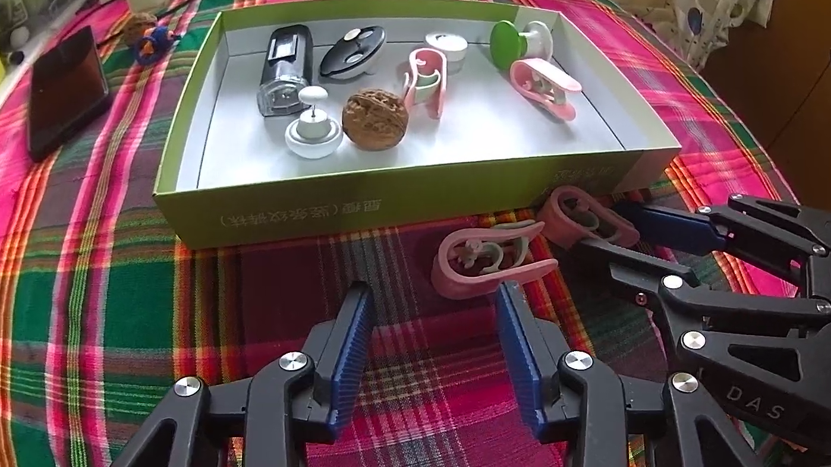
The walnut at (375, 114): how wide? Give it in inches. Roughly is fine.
1 inch
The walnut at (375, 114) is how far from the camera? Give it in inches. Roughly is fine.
6 inches
